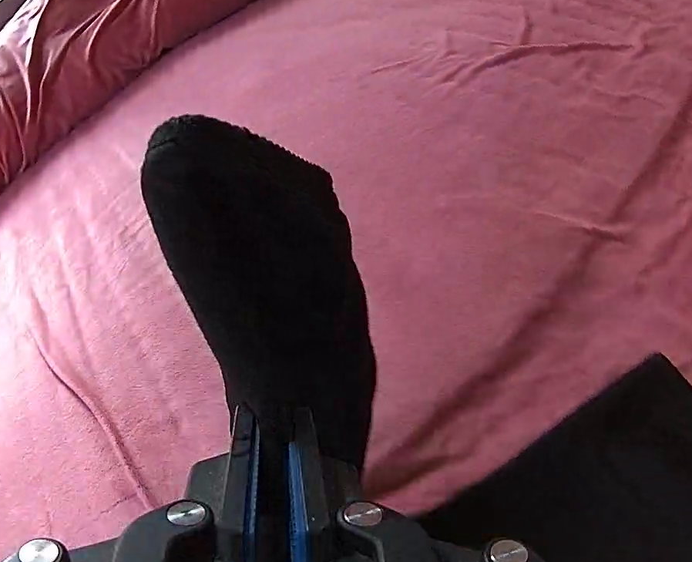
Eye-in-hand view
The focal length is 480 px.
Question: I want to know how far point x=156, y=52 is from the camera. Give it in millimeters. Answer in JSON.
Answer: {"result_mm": 874}

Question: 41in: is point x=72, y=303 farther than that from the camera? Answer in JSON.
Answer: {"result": false}

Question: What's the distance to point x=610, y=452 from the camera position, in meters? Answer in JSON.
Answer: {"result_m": 0.210}

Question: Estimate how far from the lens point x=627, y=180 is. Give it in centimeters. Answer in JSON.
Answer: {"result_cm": 31.3}

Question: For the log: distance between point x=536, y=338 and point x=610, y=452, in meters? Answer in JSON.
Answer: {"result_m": 0.083}

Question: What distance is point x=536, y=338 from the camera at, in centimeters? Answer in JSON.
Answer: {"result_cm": 26.9}

